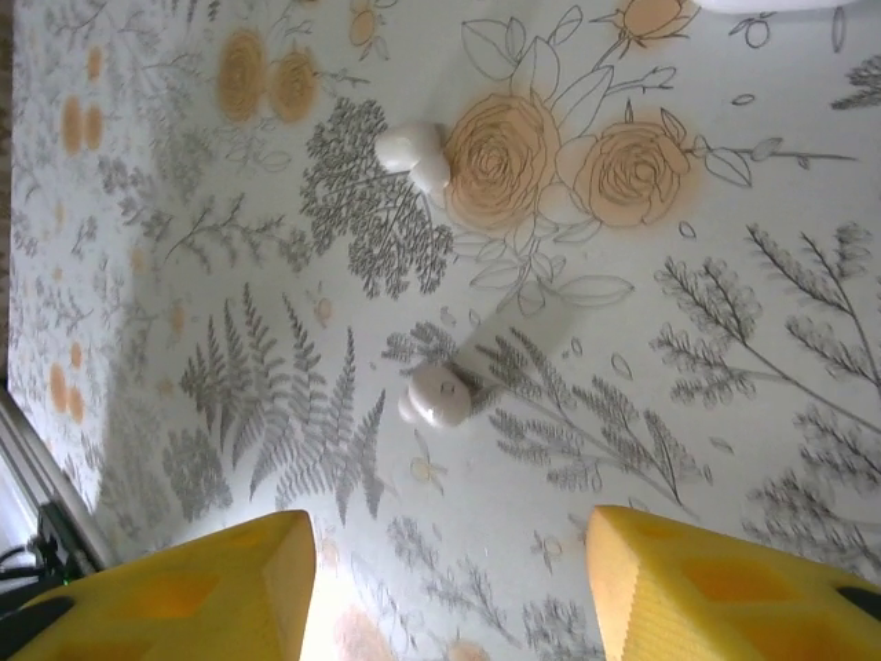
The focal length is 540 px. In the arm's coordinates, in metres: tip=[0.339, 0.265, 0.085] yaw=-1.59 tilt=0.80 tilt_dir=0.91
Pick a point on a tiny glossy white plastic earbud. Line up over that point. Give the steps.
Tiny glossy white plastic earbud: pixel (435, 398)
Spot straight below the gripper: (602, 461)
Error right in the picture ≈ -0.045 m
Error up in the picture ≈ 0.015 m
Picture right, in the arm's axes = (cos(yaw), sin(yaw)) = (cos(-1.59), sin(-1.59)) = (-0.019, -1.000)
Picture up, in the arm's axes = (-sin(yaw), cos(yaw)) = (1.000, -0.019)
Move = error right · picture right + error up · picture up = -0.045 · (-0.019, -1.000) + 0.015 · (1.000, -0.019) = (0.016, 0.045) m
Goal = tip + move = (0.339, 0.265) + (0.016, 0.045) = (0.355, 0.310) m
Distance to move = √(0.016² + 0.045²) = 0.048 m
Lined up already (within 0.02 m)? 0.048 ≥ 0.02, so no
